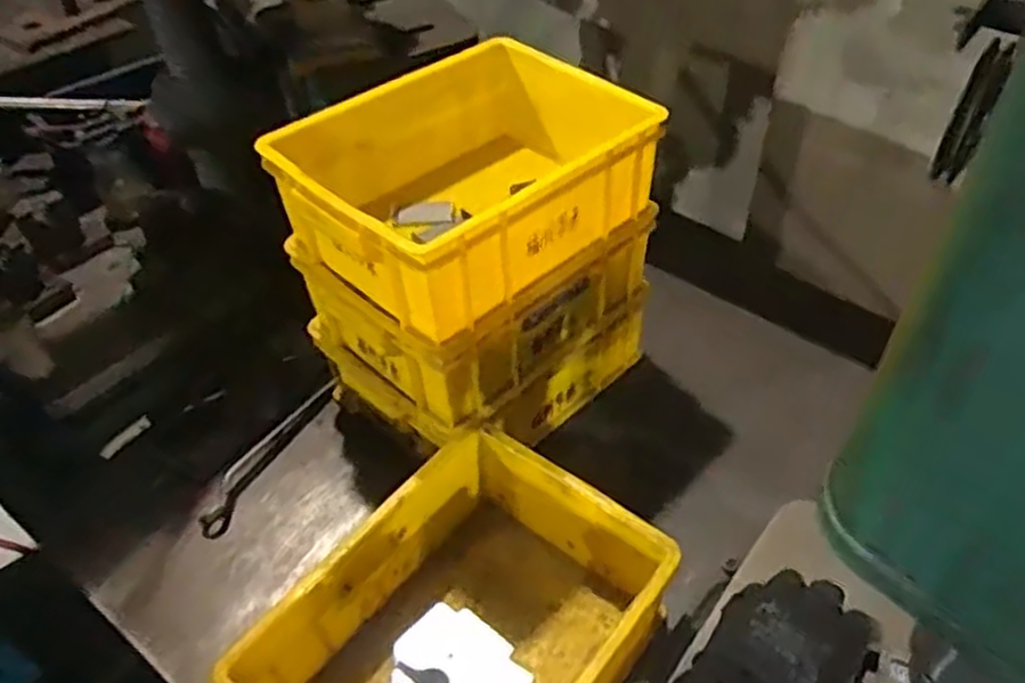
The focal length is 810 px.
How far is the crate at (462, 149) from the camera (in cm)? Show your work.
Endpoints: (318, 259), (655, 102)
Real size ≈ 39.3 cm
Size in the image = √((655 - 318)² + (259 - 102)²) = 372 px
Distance from the camera = focal length × real size / size in the image = 810 × 39.3 / 372 = 85.6 cm
